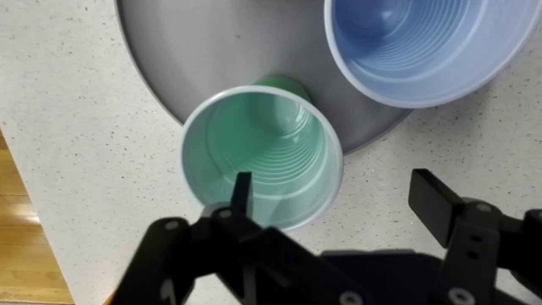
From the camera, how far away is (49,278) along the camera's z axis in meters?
1.68

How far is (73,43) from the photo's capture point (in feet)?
0.90

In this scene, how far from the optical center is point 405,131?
28.1cm

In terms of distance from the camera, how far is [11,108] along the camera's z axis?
1.004ft

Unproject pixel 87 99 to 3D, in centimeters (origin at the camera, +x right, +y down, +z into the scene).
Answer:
(-17.9, -4.7, 29.6)

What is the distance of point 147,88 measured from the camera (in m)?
0.27

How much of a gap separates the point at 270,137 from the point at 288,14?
105 mm

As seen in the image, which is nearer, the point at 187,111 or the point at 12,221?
the point at 187,111

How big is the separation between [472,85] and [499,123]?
0.16 metres

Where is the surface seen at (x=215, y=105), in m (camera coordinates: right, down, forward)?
(-0.033, -0.025, 0.174)

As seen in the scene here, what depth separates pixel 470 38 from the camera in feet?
0.54

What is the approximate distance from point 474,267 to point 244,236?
6.2cm

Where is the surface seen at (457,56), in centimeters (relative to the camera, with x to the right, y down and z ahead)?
(9.9, -4.9, 16.6)

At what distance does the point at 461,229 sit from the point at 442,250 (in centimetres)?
27.9

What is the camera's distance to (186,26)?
257 mm

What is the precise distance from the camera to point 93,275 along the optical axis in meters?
0.39

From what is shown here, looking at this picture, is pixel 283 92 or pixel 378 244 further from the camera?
pixel 378 244

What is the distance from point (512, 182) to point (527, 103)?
77 mm

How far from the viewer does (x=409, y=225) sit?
32.1cm

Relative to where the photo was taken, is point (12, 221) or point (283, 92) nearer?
point (283, 92)

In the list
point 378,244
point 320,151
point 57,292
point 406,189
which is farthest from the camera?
point 57,292

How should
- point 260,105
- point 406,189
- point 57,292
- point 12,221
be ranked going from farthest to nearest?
point 57,292 → point 12,221 → point 406,189 → point 260,105

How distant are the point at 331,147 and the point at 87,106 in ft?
0.82
